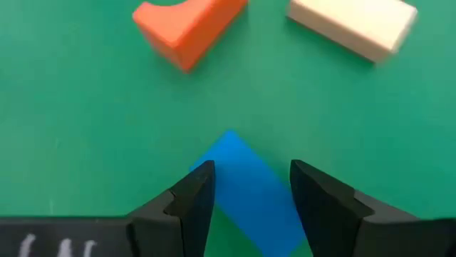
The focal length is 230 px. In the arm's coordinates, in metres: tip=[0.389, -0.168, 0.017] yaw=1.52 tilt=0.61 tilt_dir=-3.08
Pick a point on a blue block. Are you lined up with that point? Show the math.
Blue block: at (242, 179)
Where the gripper would land if lowered vertically: (251, 171)
Gap right in the image ≈ -0.005 m
Gap up in the image ≈ -0.004 m
Image right, in the arm's axes = (cos(yaw), sin(yaw)) = (cos(1.52), sin(1.52)) = (0.051, 0.999)
Image up, in the arm's axes = (-sin(yaw), cos(yaw)) = (-0.999, 0.051)
Move = gap right · image right + gap up · image up = -0.005 · (0.051, 0.999) + (-0.004) · (-0.999, 0.051) = (0.004, -0.005) m
Target = tip + move = (0.389, -0.168) + (0.004, -0.005) = (0.393, -0.173) m
Length of the move = √(0.004² + (-0.005)²) = 0.006 m
Lined up (within 0.02 m)? 0.006 < 0.02, so yes
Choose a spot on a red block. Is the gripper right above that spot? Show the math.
Red block: at (189, 25)
Where the gripper would land if lowered vertically: (251, 171)
Gap right in the image ≈ -0.031 m
Gap up in the image ≈ 0.072 m
Image right, in the arm's axes = (cos(yaw), sin(yaw)) = (cos(1.52), sin(1.52)) = (0.051, 0.999)
Image up, in the arm's axes = (-sin(yaw), cos(yaw)) = (-0.999, 0.051)
Move = gap right · image right + gap up · image up = -0.031 · (0.051, 0.999) + 0.072 · (-0.999, 0.051) = (-0.074, -0.027) m
Target = tip + move = (0.389, -0.168) + (-0.074, -0.027) = (0.315, -0.195) m
Length of the move = √((-0.074)² + (-0.027)²) = 0.079 m
Lined up (within 0.02 m)? 0.079 ≥ 0.02, so no
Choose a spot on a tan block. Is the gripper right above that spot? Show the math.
Tan block: at (353, 25)
Where the gripper would land if lowered vertically: (251, 171)
Gap right in the image ≈ 0.060 m
Gap up in the image ≈ 0.081 m
Image right, in the arm's axes = (cos(yaw), sin(yaw)) = (cos(1.52), sin(1.52)) = (0.051, 0.999)
Image up, in the arm's axes = (-sin(yaw), cos(yaw)) = (-0.999, 0.051)
Move = gap right · image right + gap up · image up = 0.060 · (0.051, 0.999) + 0.081 · (-0.999, 0.051) = (-0.078, 0.064) m
Target = tip + move = (0.389, -0.168) + (-0.078, 0.064) = (0.311, -0.104) m
Length of the move = √((-0.078)² + 0.064²) = 0.101 m
Lined up (within 0.02 m)? 0.101 ≥ 0.02, so no
